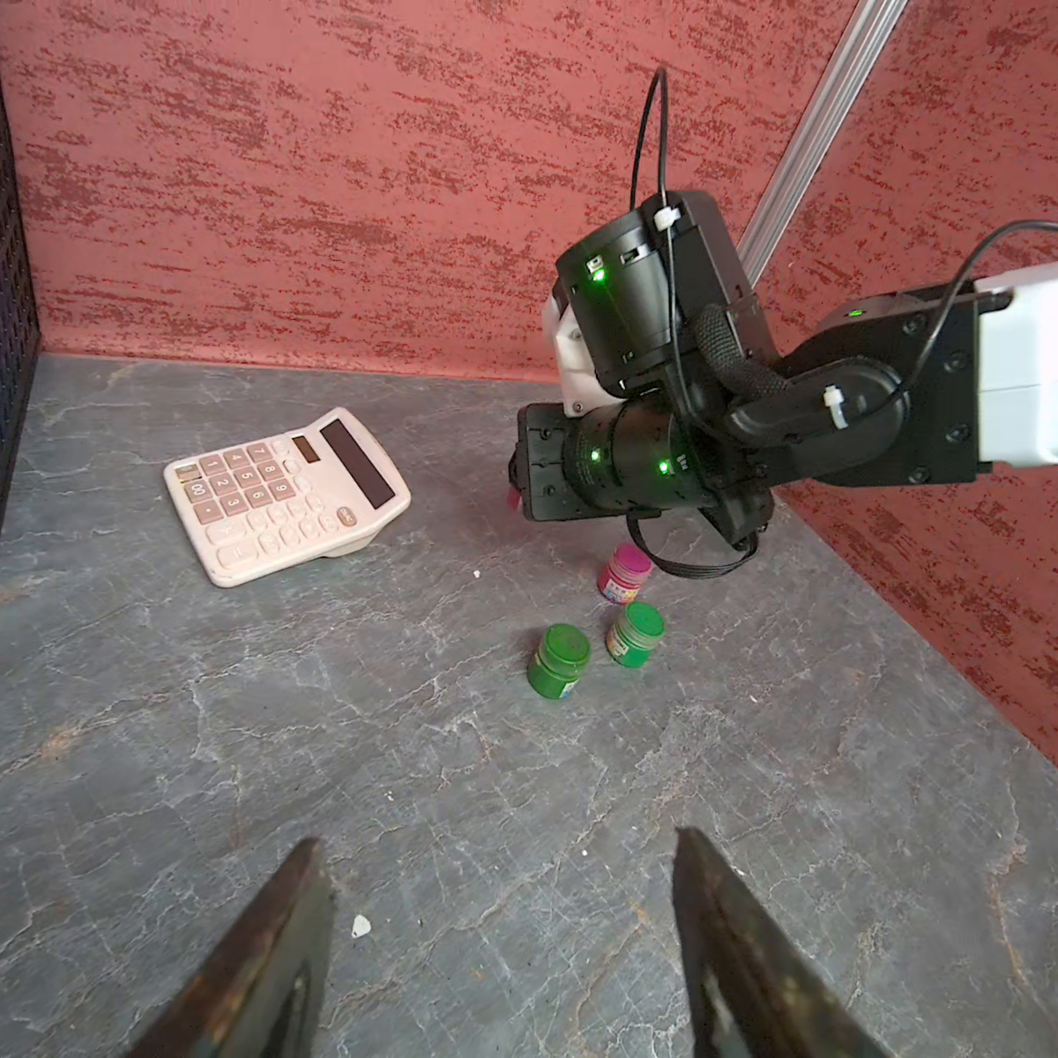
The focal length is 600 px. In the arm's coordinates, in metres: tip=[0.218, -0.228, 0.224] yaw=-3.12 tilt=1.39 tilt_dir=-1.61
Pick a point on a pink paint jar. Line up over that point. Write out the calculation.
Pink paint jar: pixel (626, 570)
Where the gripper would land: below the picture
Gap right in the picture ≈ 0.167 m
Gap up in the picture ≈ 0.309 m
Picture right, in the arm's axes = (cos(yaw), sin(yaw)) = (cos(-3.12), sin(-3.12)) = (-1.000, -0.022)
Picture up, in the arm's axes = (-sin(yaw), cos(yaw)) = (0.022, -1.000)
Move = gap right × picture right + gap up × picture up = 0.167 × (-1.000, -0.022) + 0.309 × (0.022, -1.000) = (-0.160, -0.313) m
New position = tip + move = (0.218, -0.228) + (-0.160, -0.313) = (0.058, -0.541) m
Distance to move = √((-0.160)² + (-0.313)²) = 0.352 m
Lined up before moving (within 0.02 m)? 0.352 ≥ 0.02, so no
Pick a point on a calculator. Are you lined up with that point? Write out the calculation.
Calculator: pixel (279, 501)
Where the gripper would land: below the picture
Gap right in the picture ≈ -0.101 m
Gap up in the picture ≈ 0.302 m
Picture right, in the arm's axes = (cos(yaw), sin(yaw)) = (cos(-3.12), sin(-3.12)) = (-1.000, -0.022)
Picture up, in the arm's axes = (-sin(yaw), cos(yaw)) = (0.022, -1.000)
Move = gap right × picture right + gap up × picture up = -0.101 × (-1.000, -0.022) + 0.302 × (0.022, -1.000) = (0.108, -0.300) m
New position = tip + move = (0.218, -0.228) + (0.108, -0.300) = (0.326, -0.528) m
Distance to move = √(0.108² + (-0.300)²) = 0.319 m
Lined up (within 0.02 m)? 0.319 ≥ 0.02, so no
